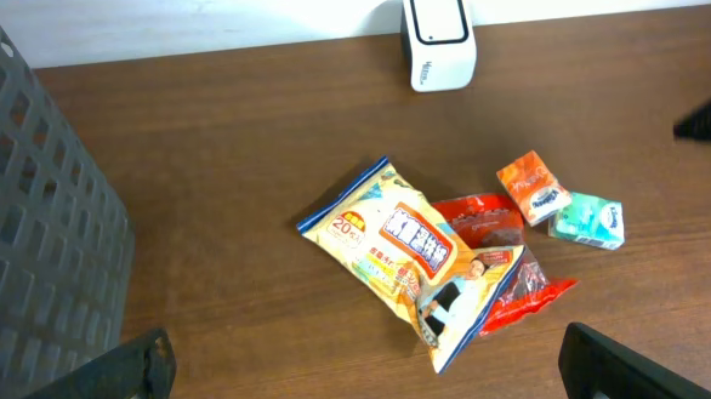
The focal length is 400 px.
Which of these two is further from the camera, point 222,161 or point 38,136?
point 222,161

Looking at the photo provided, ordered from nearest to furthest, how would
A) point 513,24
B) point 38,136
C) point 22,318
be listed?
point 22,318 → point 38,136 → point 513,24

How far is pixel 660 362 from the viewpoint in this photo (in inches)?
14.83

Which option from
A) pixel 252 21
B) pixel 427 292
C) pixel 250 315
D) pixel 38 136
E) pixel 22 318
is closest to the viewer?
pixel 22 318

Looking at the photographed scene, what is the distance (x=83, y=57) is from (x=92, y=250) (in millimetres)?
412

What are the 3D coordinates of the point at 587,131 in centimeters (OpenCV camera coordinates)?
(32.3, -9.4, 53.5)

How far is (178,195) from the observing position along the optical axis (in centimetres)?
48.1

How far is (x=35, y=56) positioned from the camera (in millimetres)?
588

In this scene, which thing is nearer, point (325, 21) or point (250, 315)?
point (250, 315)

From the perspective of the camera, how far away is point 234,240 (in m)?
0.45

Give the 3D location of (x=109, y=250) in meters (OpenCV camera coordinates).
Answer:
(-0.227, 0.047, 0.369)

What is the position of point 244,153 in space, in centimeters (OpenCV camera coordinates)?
(-14.3, -5.9, 51.4)

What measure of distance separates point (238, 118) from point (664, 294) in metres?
0.56

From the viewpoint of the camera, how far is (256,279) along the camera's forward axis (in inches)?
16.73

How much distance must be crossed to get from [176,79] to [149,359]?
583 millimetres

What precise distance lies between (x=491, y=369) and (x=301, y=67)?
478 millimetres

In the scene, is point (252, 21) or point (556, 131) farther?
point (252, 21)

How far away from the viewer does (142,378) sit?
0.08 m

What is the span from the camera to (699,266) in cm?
43.0

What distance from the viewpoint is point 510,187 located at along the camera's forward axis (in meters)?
0.46

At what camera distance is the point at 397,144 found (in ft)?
1.71

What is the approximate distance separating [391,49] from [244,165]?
0.30 meters

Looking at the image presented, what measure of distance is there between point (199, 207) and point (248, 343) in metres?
0.17
